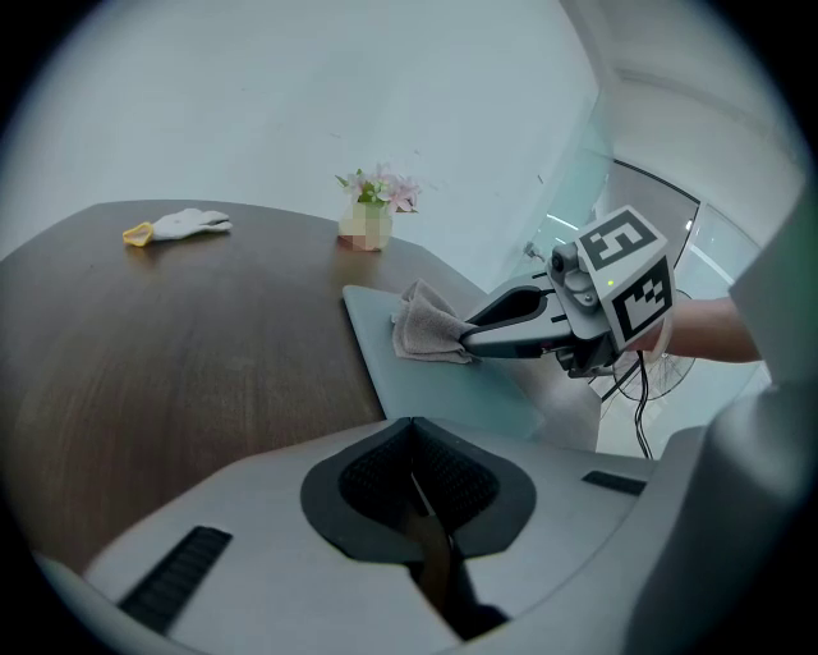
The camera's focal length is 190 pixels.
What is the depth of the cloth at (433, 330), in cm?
18.7
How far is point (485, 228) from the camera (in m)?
0.907
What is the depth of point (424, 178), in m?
0.623
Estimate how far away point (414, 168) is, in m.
0.582
